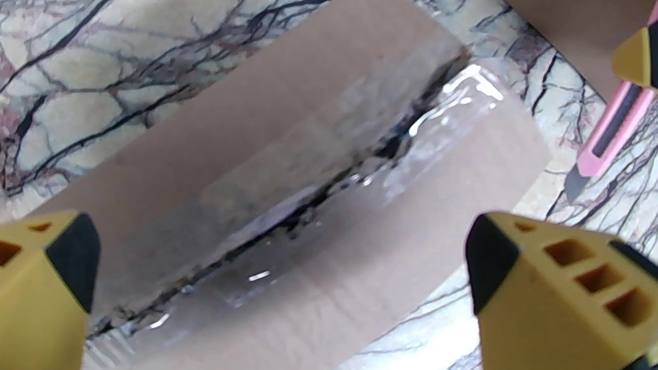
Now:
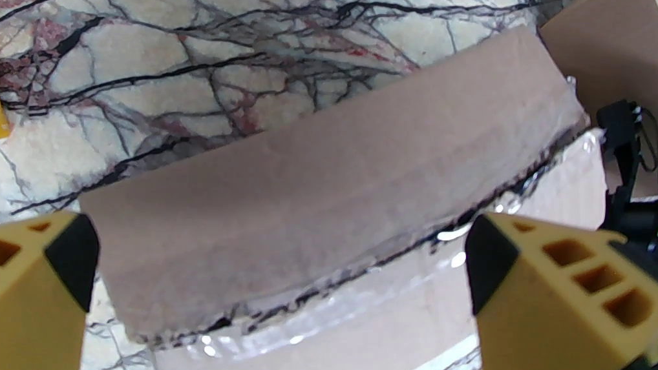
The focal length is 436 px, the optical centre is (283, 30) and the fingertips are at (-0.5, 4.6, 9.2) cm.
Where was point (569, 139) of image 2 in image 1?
[446, 81]
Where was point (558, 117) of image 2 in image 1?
[431, 58]
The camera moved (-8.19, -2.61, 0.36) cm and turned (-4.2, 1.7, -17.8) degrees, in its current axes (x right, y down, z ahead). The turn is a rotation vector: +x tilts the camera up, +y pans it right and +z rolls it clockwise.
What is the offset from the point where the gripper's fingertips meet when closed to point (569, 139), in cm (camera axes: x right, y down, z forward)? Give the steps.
Same point in image 1: (446, 81)
Lens distortion: too large to triangulate
Depth by eye ~ 16.7 cm
Right of the camera ~ 13.8 cm
Down from the camera ~ 5.3 cm
Offset = (right, down, depth) - fingertips = (13.8, 5.3, 16.7) - (-0.5, 4.6, 9.2) = (14.3, 0.7, 7.5) cm
Would the fingertips close on that exact spot? no
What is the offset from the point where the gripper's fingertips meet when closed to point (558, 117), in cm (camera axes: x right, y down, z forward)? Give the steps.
Same point in image 1: (431, 58)
Lens distortion: too large to triangulate
Depth by eye ~ 17.4 cm
Right of the camera ~ 13.5 cm
Down from the camera ~ 4.3 cm
Offset = (right, down, depth) - fingertips = (13.5, 4.3, 17.4) - (-0.5, 4.6, 9.2) = (14.0, -0.3, 8.2) cm
Would the fingertips close on that exact spot? no
